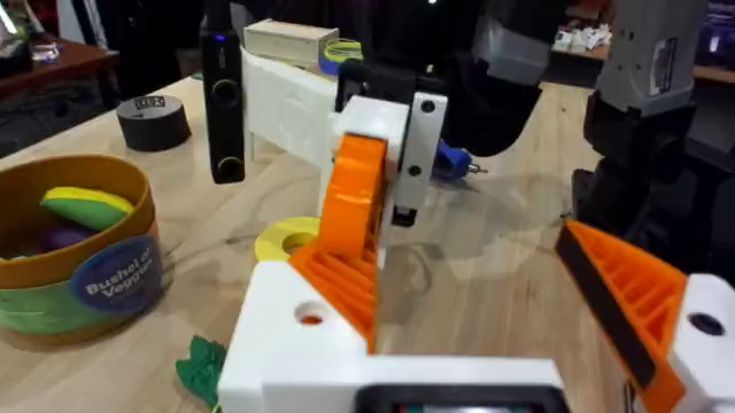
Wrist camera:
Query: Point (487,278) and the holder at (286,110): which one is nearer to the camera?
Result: The holder at (286,110).
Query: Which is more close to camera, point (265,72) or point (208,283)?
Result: Point (265,72).
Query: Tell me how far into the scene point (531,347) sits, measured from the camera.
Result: 34.0 centimetres.
